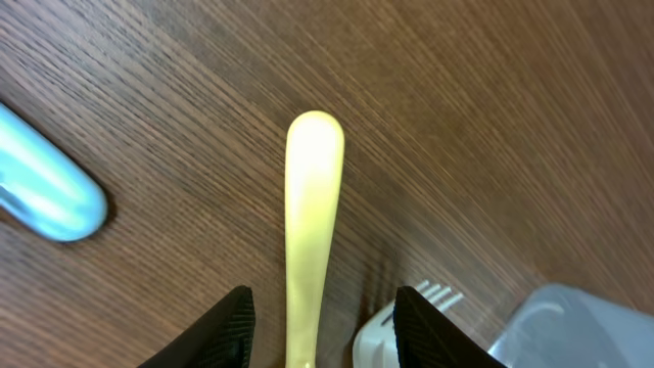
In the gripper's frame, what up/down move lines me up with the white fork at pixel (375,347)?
57 millimeters down
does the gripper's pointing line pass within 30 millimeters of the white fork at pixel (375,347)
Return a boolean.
false
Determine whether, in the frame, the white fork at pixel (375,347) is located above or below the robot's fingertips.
below
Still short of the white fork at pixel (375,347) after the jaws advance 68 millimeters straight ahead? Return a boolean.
false
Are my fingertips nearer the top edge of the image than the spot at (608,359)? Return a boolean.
true
